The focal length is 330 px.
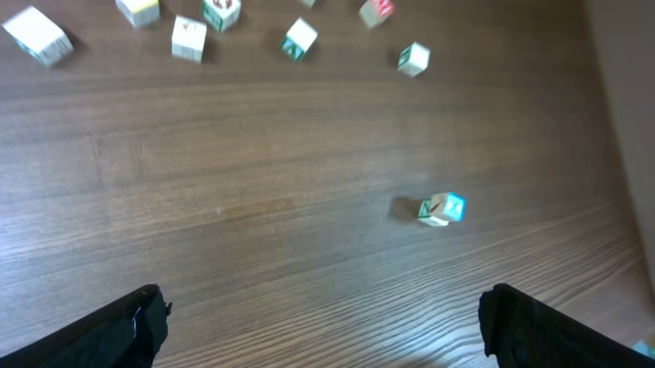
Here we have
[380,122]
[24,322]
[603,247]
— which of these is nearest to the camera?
[24,322]

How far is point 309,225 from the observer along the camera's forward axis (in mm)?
401

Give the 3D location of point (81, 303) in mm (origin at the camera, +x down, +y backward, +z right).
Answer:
(108, -299, -225)

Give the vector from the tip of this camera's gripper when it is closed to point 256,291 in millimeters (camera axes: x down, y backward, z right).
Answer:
(84, -269, -78)

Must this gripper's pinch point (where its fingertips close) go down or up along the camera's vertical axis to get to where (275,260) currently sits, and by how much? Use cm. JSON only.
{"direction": "down", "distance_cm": 5.2}

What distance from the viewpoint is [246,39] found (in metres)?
0.40

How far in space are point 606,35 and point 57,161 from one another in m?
1.03

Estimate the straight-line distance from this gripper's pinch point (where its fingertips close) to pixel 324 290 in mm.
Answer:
316

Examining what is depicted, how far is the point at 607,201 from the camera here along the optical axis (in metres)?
0.68

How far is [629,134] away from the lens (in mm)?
722

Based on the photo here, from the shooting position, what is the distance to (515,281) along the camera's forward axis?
53.4 cm

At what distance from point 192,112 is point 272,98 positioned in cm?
9.4

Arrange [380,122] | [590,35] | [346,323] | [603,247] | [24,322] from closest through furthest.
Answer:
[24,322] → [346,323] → [380,122] → [603,247] → [590,35]

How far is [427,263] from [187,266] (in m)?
0.31

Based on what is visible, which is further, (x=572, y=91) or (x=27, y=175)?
(x=572, y=91)

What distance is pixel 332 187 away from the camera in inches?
16.54

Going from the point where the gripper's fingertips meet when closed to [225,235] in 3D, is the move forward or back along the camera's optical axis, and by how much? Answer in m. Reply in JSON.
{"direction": "forward", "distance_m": 0.264}

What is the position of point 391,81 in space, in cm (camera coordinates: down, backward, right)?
(-15.1, -48.4, 9.2)

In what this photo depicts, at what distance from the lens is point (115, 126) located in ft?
1.08

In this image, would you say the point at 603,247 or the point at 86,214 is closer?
the point at 86,214

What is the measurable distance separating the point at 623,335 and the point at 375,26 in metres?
0.74

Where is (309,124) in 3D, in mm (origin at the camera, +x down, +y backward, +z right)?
(-76, -419, -24)

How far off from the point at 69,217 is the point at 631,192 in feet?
3.29

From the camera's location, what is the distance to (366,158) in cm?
44.7

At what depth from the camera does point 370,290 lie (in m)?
0.42

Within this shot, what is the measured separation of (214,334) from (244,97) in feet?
0.86

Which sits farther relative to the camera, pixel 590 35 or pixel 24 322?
pixel 590 35
